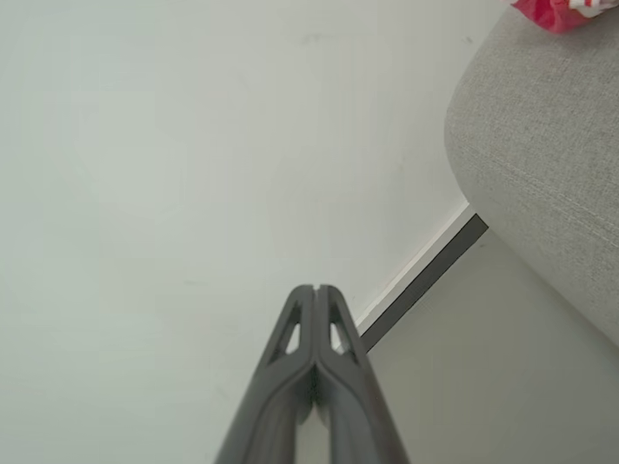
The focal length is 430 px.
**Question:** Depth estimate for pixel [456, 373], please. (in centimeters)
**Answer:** About 65 cm

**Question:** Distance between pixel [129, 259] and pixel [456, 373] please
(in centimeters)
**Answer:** About 56 cm

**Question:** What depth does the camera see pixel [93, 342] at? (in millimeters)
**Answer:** About 768 mm

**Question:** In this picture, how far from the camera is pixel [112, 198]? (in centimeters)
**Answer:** About 66 cm

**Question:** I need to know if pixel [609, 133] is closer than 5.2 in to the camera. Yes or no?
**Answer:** No

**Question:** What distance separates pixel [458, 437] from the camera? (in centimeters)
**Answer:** About 59 cm

